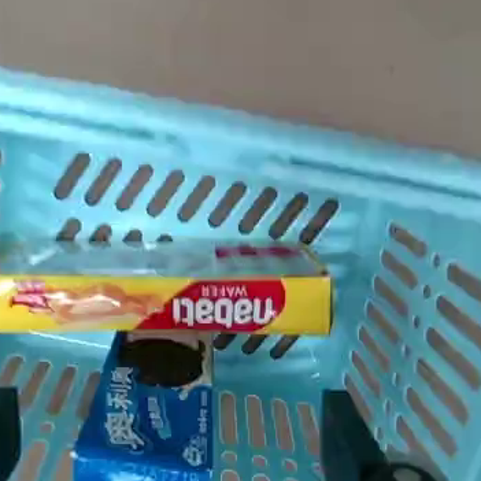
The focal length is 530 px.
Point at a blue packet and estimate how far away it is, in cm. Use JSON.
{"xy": [139, 437], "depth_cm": 23.9}
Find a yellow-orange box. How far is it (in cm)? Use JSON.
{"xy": [150, 302], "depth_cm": 28.8}
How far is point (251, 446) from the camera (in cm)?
34.4
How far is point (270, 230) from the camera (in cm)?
37.7
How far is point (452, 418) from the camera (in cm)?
26.2
